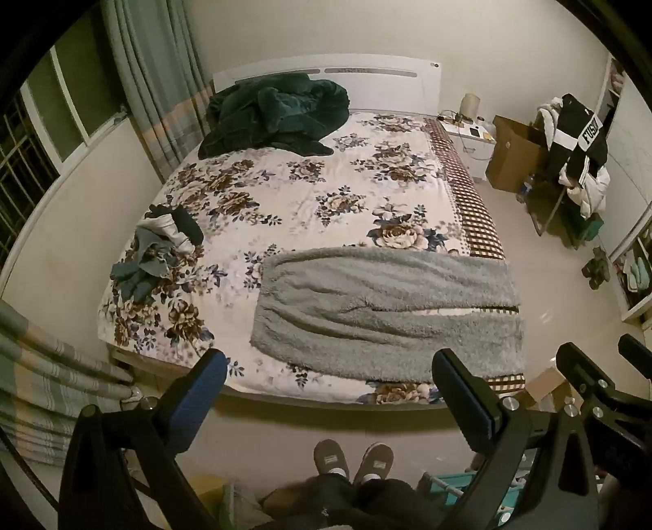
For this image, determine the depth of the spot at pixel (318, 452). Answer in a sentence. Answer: Its depth is about 857 millimetres.
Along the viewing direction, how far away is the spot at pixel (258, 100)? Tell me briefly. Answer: About 1138 millimetres from the camera.
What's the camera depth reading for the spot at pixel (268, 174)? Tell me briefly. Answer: Depth: 1103 millimetres.
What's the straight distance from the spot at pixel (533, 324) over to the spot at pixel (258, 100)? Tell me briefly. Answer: Roughly 2069 millimetres.
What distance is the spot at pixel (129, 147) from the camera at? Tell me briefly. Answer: 1021 millimetres.
